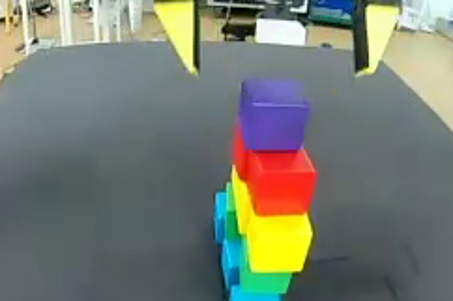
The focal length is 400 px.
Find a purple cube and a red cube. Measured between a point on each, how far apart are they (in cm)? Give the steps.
Purple cube: at (276, 107), depth ≈ 19.4 cm
Red cube: at (279, 180), depth ≈ 20.1 cm
Offset across the image ≈ 3.6 cm
Depth offset = 20.1 - 19.4 = 0.7 cm
Straight-line distance = √(offset across the image² + depth offset²) = √(3.6² + 0.7²) = 3.7 cm
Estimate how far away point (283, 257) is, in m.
0.216
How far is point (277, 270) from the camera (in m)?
0.221
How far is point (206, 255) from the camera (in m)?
0.305
